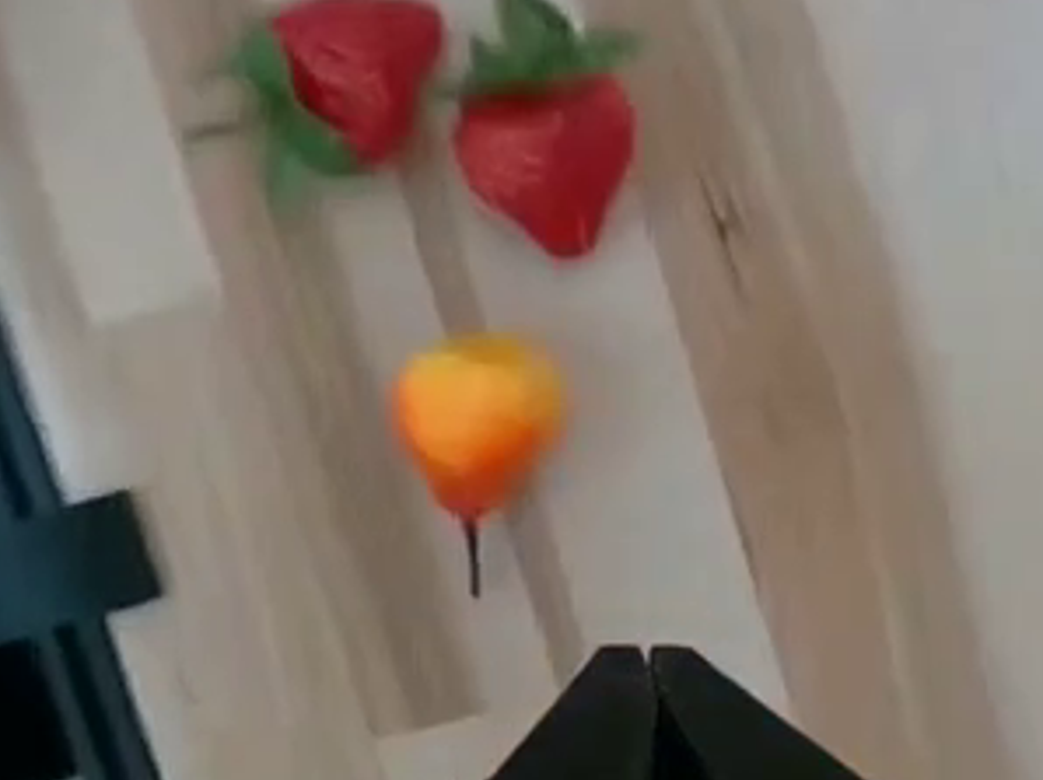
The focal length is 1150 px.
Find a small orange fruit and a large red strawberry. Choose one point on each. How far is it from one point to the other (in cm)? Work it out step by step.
Small orange fruit: at (481, 386), depth ≈ 20.1 cm
Large red strawberry: at (544, 131), depth ≈ 18.7 cm
Difference across the image ≈ 4.2 cm
Depth difference = 20.1 − 18.7 = 1.4 cm
Distance = √(difference across the image² + depth difference²) = √(4.2² + 1.4²) = 4.4 cm
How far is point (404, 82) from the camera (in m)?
0.205
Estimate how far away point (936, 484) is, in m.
0.207
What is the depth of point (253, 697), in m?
0.250
